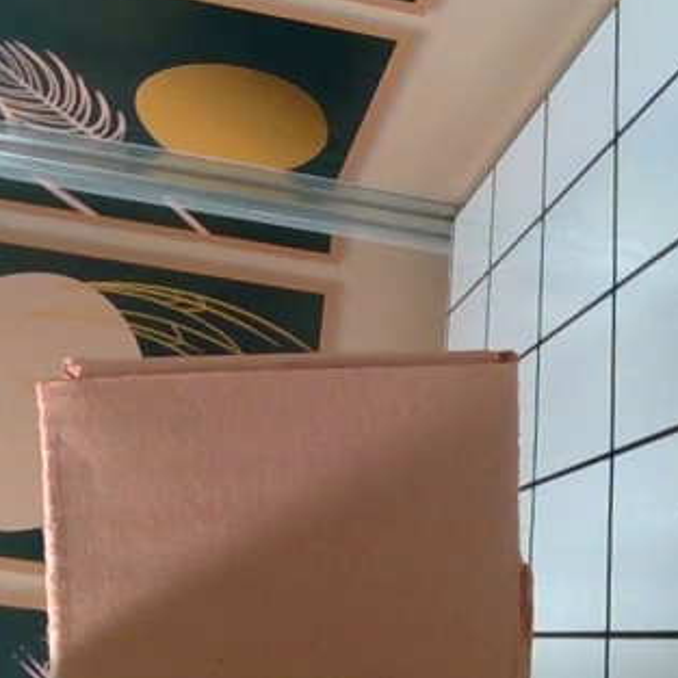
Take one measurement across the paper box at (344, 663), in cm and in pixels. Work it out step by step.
Physical span ≈ 4.1 cm
Opposite edges: (56, 674), (526, 657)
Span in pixels = √((526 − 56)² + (674 − 657)²) = 470 px
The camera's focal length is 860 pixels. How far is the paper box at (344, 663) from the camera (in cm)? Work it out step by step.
Distance = focal length × physical span ÷ span in pixels = 860 × 4.1 ÷ 470 = 7.5 cm
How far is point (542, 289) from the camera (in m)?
0.60
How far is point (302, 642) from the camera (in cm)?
7.3
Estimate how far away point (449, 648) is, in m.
0.07
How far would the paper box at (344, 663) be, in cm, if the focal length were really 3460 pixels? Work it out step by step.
Distance = focal length × physical span ÷ span in pixels = 3460 × 4.1 ÷ 470 = 30.2 cm
